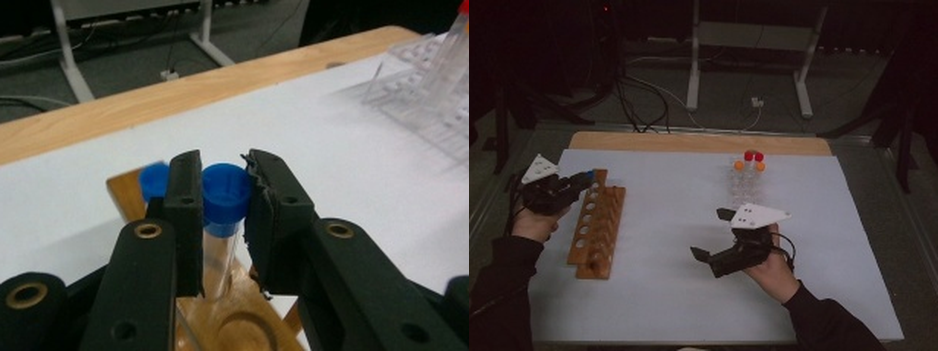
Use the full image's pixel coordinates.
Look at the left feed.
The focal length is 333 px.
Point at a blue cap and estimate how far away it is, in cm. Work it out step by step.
Location: (226, 194)
Edges: (226, 163), (226, 235)
Span in pixels = 235 - 163 = 72 px
Actual span ~ 2.1 cm
Distance from the camera = focal length * actual span / span in pixels = 333 * 2.1 / 72 = 9.7 cm
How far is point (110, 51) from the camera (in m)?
1.827
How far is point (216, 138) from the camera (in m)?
0.347
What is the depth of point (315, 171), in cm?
31.8
